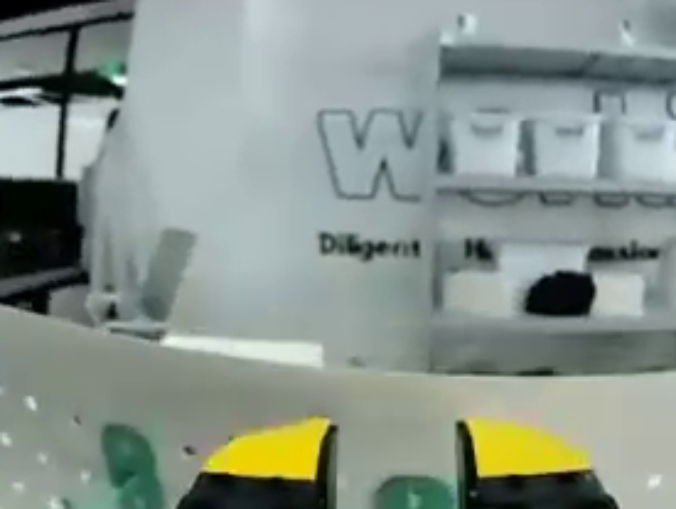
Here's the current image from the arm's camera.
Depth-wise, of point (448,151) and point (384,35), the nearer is point (448,151).
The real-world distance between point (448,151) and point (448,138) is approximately 0.2 ft.
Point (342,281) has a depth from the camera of 8.9 ft.
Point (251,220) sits 9.2 ft from the camera.
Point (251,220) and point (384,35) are 4.0 ft apart.
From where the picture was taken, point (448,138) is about 6.4 ft away.
